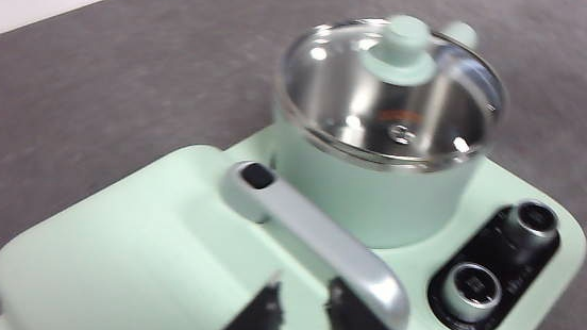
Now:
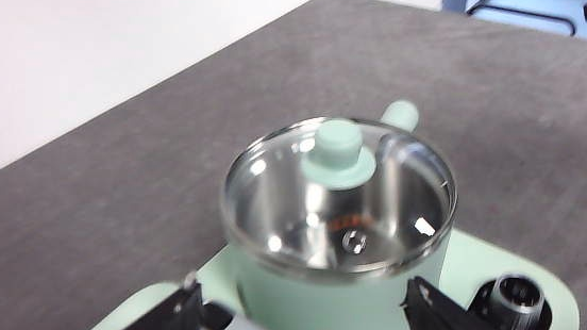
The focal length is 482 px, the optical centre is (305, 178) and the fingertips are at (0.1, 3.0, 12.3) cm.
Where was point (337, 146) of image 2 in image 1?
[405, 41]
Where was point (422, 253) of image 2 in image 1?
[460, 159]
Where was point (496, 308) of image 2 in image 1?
[510, 228]
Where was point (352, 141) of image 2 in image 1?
[420, 39]
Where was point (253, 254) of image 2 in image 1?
[302, 128]
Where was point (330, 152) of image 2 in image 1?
[396, 46]
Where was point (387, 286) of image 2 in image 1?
[419, 181]
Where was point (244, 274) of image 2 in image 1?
[281, 153]
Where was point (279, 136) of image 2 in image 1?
[343, 28]
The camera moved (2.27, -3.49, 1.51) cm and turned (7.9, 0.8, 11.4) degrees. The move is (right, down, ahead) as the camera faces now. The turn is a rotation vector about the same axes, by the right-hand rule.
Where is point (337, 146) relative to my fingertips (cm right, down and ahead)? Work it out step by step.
Same point in image 1: (405, 41)
Lens distortion: small
Without the rotation = (405, 41) rotated by (-7.9, -0.8, -11.4) degrees = (373, 95)
Shift in y = 95 − 146 = -51 px
Pixels from centre = 95 − 178 = -83 px
Depth = (focal length × move down − pixels from centre × move ahead) / shift = (482 × (-3.49) − (-83) × 1.51) / (-51) = (-1682.18 − (-125.33)) / (-51) = -1556.85 / (-51) = 30.5 cm
Right of the camera = (x − centre x) × depth / focal length = (337 − 305) × 30.5 / 482 = 2.0 cm
Down from the camera = (y − centre y) × depth / focal length = (146 − 178) × 30.5 / 482 = -2.0 cm
From the fingertips = (right, down, depth) − fingertips = (2.0, -2.0, 30.5) − (0.1, 3.0, 12.3) = (1.9, -5.0, 18.2) cm
Would the fingertips close on that exact spot? no
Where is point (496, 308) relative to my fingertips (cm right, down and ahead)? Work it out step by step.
Same point in image 1: (510, 228)
Lens distortion: small
Without the rotation = (510, 228) rotated by (-7.9, -0.8, -11.4) degrees = (518, 254)
Shift in y = 254 − 308 = -54 px
Pixels from centre = 254 − 178 = 76 px
Depth = (focal length × move down − pixels from centre × move ahead) / shift = (482 × (-3.49) − 76 × 1.51) / (-54) = (-1682.18 − 114.76) / (-54) = -1796.94 / (-54) = 33.3 cm
Right of the camera ≈ 13.0 cm
Down from the camera ≈ 8.9 cm
From the fingertips = (right, down, depth) − fingertips = (13.0, 8.9, 33.3) − (0.1, 3.0, 12.3) = (12.9, 5.9, 21.0) cm
Would the fingertips close on that exact spot? no
